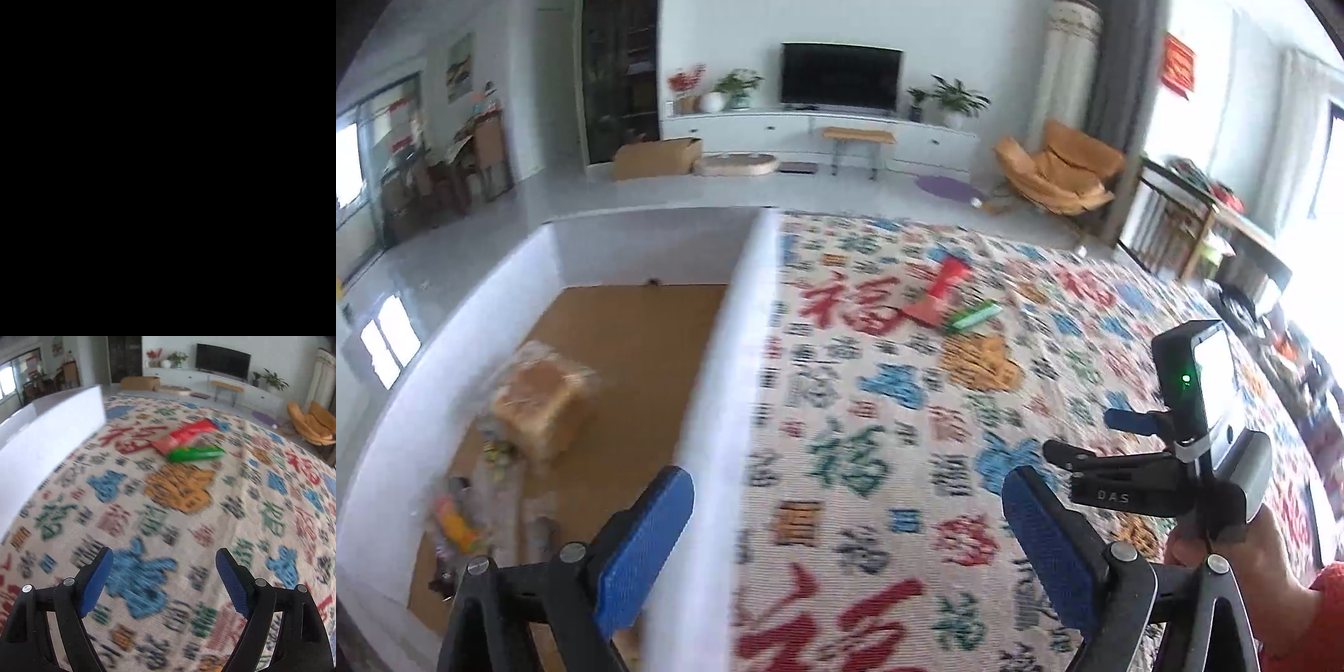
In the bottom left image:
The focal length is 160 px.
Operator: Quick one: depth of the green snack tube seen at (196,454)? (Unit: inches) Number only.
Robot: 8.6
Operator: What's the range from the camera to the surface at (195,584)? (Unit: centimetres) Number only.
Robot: 12.8
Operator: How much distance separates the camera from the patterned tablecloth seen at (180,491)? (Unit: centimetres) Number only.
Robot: 19.0
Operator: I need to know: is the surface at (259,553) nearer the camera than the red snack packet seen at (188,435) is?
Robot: Yep
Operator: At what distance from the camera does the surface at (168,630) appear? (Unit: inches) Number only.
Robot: 4.0
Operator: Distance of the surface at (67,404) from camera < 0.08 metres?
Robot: Nope
